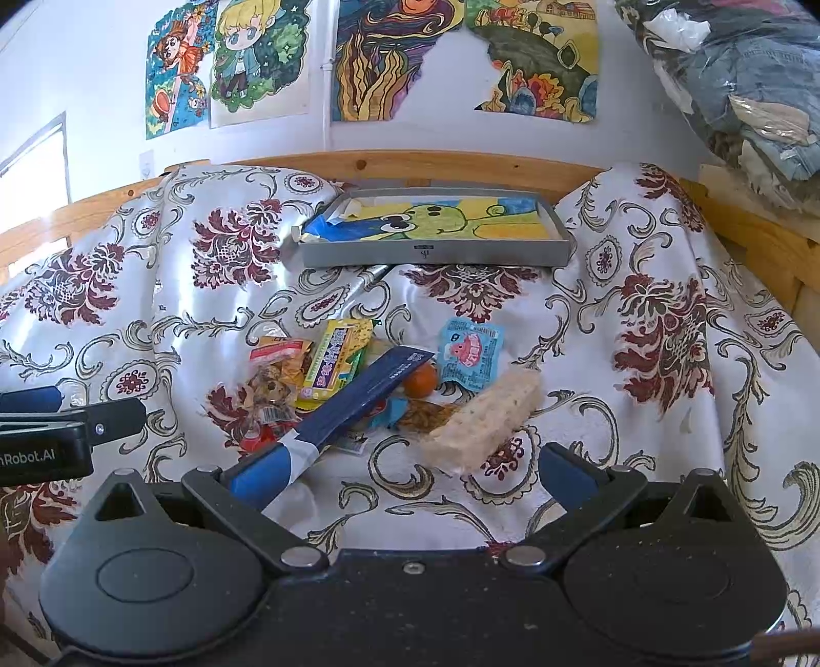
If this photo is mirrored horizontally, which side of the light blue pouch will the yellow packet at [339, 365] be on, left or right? Right
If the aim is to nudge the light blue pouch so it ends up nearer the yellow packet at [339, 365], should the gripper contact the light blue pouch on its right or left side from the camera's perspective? Right
